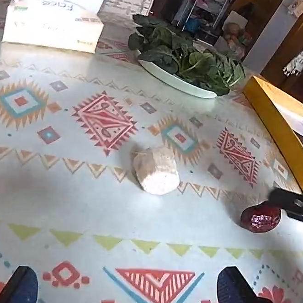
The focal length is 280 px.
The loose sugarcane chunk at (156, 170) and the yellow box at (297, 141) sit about thirty centimetres from each other.
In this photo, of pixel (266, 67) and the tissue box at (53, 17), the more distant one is pixel (266, 67).
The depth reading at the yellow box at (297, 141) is forty-two centimetres.
